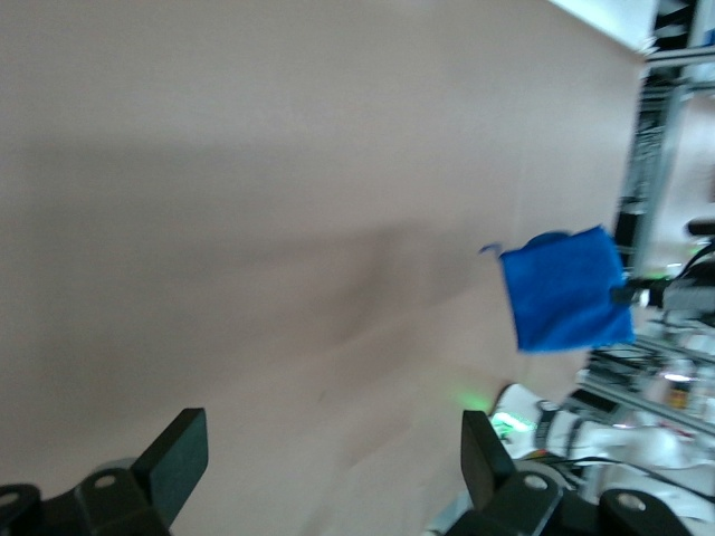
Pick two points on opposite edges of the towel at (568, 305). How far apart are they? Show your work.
Real span ≈ 13.9 cm
Endpoints: (556, 233), (576, 347)
Span in pixels = √((576 − 556)² + (347 − 233)²) = 116 px
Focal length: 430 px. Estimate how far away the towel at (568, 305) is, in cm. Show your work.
Distance from the camera = focal length × real span ÷ span in pixels = 430 × 13.9 ÷ 116 = 51.5 cm
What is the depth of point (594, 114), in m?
1.219
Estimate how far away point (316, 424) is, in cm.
69.5
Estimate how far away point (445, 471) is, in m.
1.061
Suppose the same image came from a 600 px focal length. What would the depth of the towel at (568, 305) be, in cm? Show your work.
Distance from the camera = focal length × real span ÷ span in pixels = 600 × 13.9 ÷ 116 = 71.9 cm
